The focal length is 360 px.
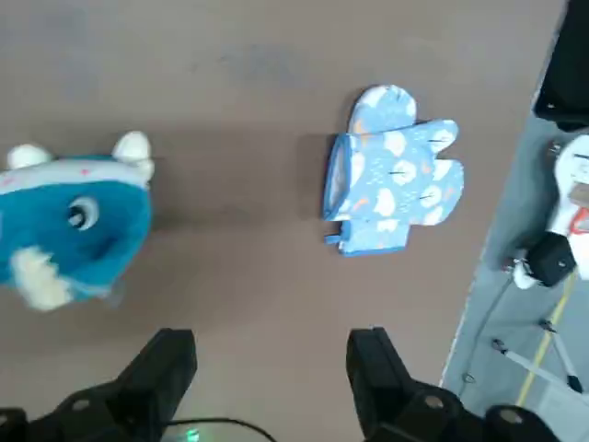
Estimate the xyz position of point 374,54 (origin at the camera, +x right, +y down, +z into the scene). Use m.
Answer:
(0.105, -0.233, 0.484)

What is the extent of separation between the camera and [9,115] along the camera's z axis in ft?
1.186

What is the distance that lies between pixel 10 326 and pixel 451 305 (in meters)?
0.751

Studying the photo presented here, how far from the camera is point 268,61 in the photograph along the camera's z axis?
436 mm

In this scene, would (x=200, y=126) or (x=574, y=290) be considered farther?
(x=574, y=290)

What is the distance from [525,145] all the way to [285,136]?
5.635 feet

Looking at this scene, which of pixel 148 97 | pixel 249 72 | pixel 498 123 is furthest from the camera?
pixel 498 123

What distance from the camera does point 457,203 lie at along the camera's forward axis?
64.8 centimetres

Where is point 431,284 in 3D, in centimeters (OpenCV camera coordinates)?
(26.4, 11.7, 70.1)

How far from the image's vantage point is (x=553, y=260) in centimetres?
181.8

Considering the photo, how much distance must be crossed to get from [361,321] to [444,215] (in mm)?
245

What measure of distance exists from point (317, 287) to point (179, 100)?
1.163ft

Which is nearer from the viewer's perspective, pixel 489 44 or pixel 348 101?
pixel 348 101

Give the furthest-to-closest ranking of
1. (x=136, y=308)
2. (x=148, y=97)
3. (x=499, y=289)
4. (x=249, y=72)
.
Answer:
1. (x=499, y=289)
2. (x=136, y=308)
3. (x=249, y=72)
4. (x=148, y=97)

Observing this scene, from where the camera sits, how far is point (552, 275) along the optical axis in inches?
72.88

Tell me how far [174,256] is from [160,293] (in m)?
0.059

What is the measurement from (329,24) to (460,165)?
1.014 feet

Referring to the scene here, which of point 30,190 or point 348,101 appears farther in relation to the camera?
point 348,101

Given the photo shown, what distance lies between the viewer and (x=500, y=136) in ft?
2.060

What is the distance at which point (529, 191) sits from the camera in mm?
1876

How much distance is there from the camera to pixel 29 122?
0.370 metres

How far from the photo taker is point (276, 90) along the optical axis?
1.488 feet

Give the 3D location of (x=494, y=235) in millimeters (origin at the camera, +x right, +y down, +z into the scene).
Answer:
(1065, 57, 1909)
